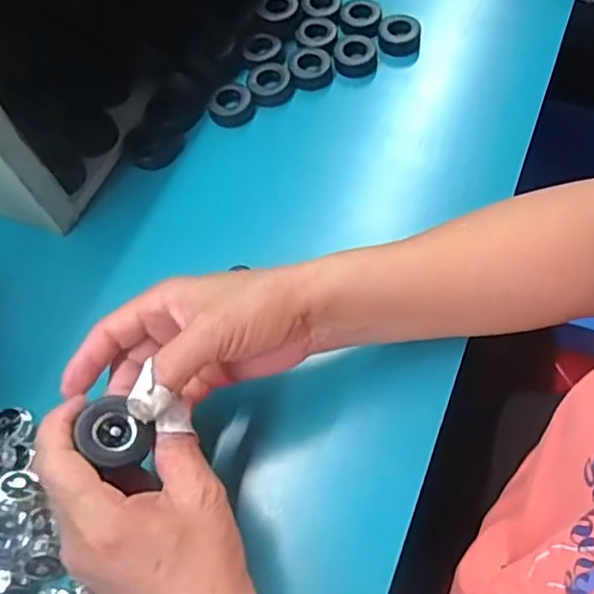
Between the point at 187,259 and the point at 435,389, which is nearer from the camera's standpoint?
the point at 435,389

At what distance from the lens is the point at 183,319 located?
0.35 m

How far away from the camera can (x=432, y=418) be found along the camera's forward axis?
0.39m

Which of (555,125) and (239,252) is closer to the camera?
(239,252)

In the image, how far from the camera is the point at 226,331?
32.5cm

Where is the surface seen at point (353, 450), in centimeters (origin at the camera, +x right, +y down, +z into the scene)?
(3.8, 10.2, 40.6)

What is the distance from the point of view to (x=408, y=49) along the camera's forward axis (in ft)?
1.86

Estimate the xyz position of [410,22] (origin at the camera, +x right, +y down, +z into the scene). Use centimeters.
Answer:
(10.3, -24.5, 56.3)

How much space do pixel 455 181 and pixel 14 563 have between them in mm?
470

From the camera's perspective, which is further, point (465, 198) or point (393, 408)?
point (465, 198)

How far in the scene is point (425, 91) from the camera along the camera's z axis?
57.9 centimetres

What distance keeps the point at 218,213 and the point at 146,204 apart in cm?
6.1

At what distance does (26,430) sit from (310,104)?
0.35m

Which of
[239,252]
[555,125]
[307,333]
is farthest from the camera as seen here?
[555,125]

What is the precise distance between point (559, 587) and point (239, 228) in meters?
0.42

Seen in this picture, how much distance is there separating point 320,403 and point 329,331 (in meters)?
0.09

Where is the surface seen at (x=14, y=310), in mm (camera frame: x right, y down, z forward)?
(-228, 12, 543)

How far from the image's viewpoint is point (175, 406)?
338 millimetres

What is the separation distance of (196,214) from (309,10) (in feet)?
0.71

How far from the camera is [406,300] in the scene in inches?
14.02

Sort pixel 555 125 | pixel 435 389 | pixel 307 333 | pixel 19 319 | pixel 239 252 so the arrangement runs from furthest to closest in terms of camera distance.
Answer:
pixel 555 125, pixel 239 252, pixel 19 319, pixel 435 389, pixel 307 333

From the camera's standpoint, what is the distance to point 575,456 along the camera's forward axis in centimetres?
28.4

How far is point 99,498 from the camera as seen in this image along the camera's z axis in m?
0.29
